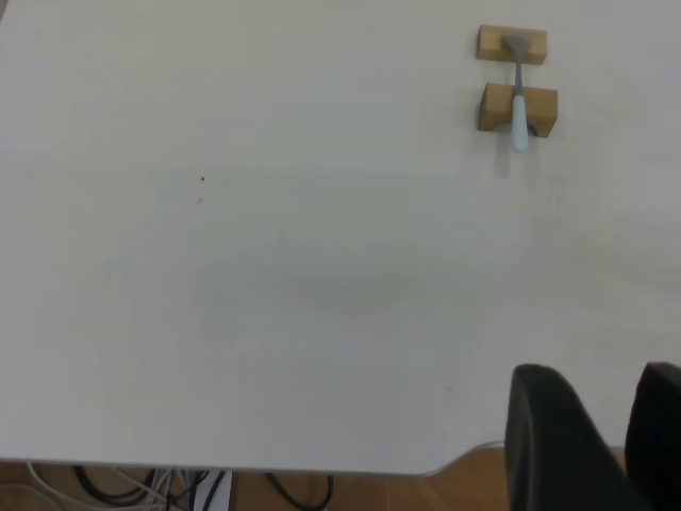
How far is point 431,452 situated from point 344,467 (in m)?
0.081

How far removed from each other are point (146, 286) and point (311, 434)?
0.227 meters

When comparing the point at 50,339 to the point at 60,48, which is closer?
the point at 50,339

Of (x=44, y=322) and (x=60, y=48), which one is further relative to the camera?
(x=60, y=48)

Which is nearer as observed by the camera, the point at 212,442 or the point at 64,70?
the point at 212,442

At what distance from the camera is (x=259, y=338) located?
25.36 inches

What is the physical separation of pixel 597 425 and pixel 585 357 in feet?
0.217

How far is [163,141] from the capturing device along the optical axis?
74.4 cm

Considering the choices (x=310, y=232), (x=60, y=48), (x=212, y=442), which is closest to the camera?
(x=212, y=442)

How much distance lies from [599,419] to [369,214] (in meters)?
0.304

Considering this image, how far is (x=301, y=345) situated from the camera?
2.104 feet

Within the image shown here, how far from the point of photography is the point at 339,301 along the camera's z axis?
66.2 centimetres

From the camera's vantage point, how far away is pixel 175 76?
0.784 meters

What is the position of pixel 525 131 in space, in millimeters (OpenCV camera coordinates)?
(192, -143, 710)

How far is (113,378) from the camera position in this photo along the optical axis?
0.626 metres

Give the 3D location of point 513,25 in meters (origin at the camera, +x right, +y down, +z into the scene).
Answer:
(0.208, -0.299, 0.823)

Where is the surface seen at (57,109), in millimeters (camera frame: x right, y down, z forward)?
(-335, -179, 761)

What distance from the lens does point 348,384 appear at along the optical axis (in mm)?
625

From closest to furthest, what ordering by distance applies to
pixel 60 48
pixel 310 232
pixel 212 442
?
pixel 212 442
pixel 310 232
pixel 60 48

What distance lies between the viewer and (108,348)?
2.095 ft

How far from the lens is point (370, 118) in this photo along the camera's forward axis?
29.92 inches

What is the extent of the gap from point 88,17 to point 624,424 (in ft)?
2.520

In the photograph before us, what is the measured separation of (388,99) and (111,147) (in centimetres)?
32.3
